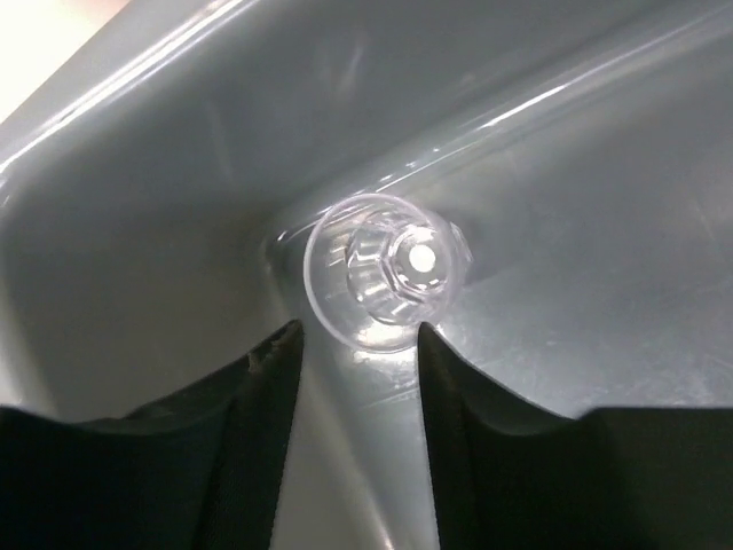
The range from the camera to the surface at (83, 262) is 16.5 centimetres.
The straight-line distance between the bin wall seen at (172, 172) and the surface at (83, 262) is 4.7 centimetres.
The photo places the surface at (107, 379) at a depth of 16.5 centimetres.
